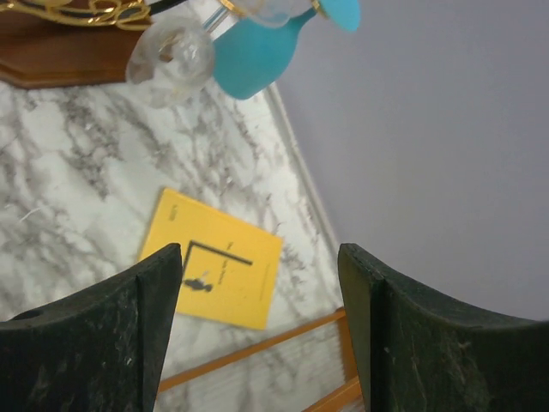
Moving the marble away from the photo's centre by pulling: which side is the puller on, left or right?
left
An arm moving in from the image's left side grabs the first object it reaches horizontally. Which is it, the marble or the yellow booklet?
the marble
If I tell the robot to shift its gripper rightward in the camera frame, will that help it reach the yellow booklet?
no
